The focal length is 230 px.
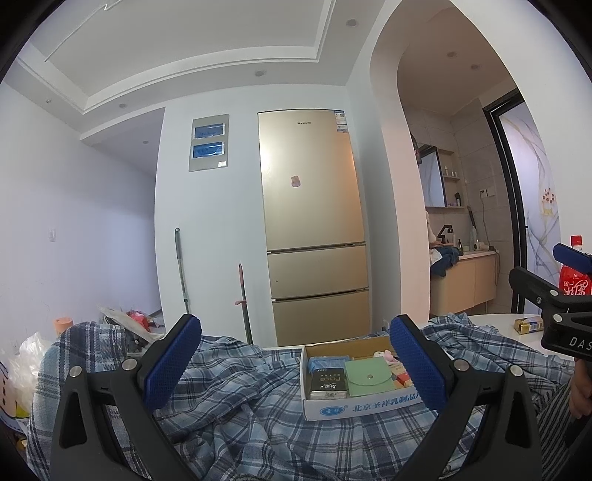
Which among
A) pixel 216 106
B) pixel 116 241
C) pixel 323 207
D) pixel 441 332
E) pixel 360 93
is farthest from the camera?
pixel 116 241

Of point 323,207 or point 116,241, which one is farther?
point 116,241

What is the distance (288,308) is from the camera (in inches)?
45.21

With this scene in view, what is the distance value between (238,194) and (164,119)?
1.110 m

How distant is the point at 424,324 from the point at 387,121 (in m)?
1.349

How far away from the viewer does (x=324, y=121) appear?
1.178 m

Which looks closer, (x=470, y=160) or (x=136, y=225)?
(x=470, y=160)

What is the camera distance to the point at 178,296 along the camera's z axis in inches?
62.73

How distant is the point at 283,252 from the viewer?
115.5 cm

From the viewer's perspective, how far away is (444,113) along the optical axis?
1743mm

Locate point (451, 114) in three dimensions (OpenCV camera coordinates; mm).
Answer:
(1723, -1502, 1747)

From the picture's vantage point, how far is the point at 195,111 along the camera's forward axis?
161.4 cm

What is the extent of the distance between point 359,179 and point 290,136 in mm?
797

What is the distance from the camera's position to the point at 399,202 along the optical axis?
1290 mm

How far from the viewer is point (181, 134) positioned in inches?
63.10

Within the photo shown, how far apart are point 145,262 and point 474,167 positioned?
14.670 ft

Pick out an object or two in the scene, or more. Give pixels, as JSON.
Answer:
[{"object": "white counter", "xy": [495, 323]}]

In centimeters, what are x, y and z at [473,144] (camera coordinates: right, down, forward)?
(177.4, -105.5, 156.3)
